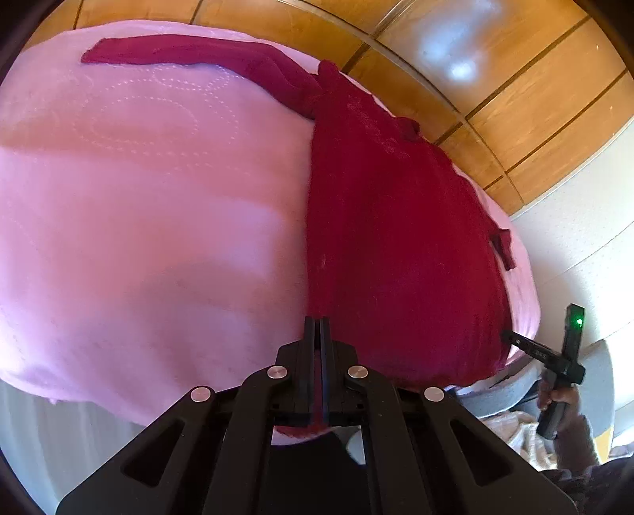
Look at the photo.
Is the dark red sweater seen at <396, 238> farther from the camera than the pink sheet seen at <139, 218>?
Yep.
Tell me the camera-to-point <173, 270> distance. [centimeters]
10.4 cm.
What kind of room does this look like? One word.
Bedroom
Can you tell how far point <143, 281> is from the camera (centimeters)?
9.2 cm.
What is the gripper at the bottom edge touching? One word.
Garment
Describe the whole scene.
A dark red long-sleeved garment is spread out on a pink-covered bed, with a shiny wooden panel behind it. A black gripper reaches in from the bottom, and on the right a person's hand holds another black gripper device with a green light.
